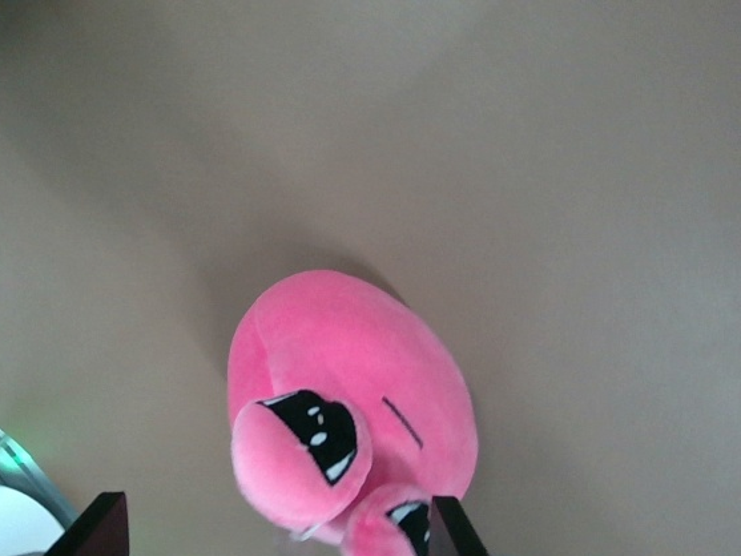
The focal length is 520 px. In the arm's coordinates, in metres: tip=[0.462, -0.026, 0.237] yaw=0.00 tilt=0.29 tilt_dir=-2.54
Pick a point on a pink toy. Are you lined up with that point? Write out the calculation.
Pink toy: at (351, 418)
Where the gripper would land: (326, 420)
Offset right in the picture ≈ 0.009 m
Offset up in the picture ≈ -0.003 m
Picture right, in the arm's axes = (cos(yaw), sin(yaw)) = (cos(0.00), sin(0.00)) = (1.000, 0.000)
Picture up, in the arm's axes = (-sin(yaw), cos(yaw)) = (0.000, 1.000)
Move = offset right × picture right + offset up × picture up = 0.009 × (1.000, 0.000) + (-0.003) × (0.000, 1.000) = (0.009, -0.003) m
Goal = tip + move = (0.462, -0.026) + (0.009, -0.003) = (0.471, -0.029) m
Length of the move = √(0.009² + (-0.003)²) = 0.009 m
Lined up (within 0.02 m)? 0.009 < 0.02, so yes
